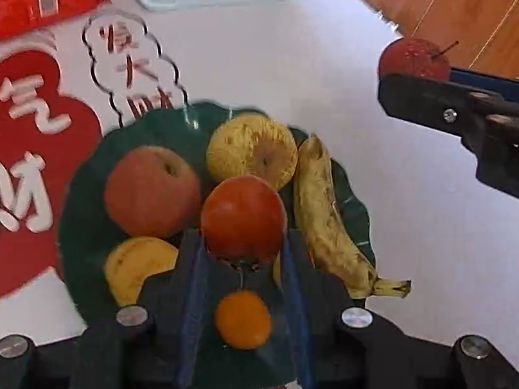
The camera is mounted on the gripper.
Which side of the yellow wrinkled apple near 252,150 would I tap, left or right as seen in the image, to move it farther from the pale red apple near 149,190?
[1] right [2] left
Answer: [2] left
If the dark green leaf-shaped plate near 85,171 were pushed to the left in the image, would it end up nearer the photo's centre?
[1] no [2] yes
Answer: [1] no
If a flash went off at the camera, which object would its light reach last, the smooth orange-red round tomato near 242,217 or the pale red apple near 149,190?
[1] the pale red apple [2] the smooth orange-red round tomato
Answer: [1] the pale red apple
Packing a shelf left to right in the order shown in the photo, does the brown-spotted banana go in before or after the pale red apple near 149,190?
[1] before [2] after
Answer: [2] after
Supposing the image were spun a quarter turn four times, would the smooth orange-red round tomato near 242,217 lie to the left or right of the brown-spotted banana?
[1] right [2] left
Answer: [2] left
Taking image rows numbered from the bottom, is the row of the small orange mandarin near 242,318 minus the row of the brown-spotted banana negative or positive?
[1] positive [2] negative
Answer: [2] negative
